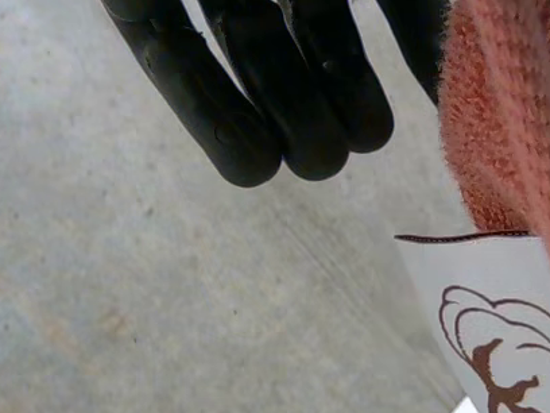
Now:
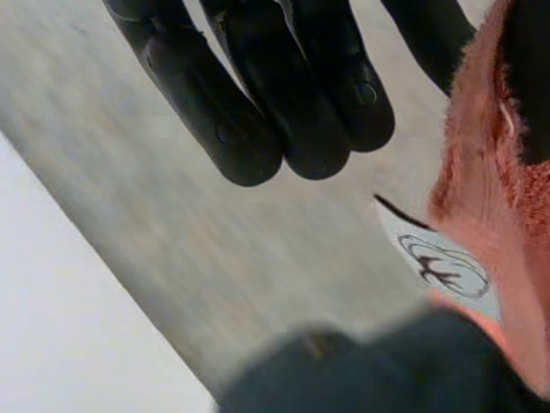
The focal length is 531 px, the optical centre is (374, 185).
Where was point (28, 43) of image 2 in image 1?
out of view
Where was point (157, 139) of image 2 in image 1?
out of view
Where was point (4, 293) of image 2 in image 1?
out of view
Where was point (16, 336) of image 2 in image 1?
out of view
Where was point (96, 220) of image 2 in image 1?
out of view
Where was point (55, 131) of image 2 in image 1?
out of view
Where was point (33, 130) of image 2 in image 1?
out of view
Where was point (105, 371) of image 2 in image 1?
out of view
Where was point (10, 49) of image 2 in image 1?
out of view
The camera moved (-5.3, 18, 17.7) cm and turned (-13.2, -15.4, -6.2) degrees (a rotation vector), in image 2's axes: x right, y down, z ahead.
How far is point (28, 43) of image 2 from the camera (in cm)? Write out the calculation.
Same point in image 1: out of view, so can't triangulate
Depth ≈ 57.9 cm
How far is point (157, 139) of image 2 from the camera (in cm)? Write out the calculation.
Same point in image 1: out of view, so can't triangulate
Depth ≈ 57.7 cm
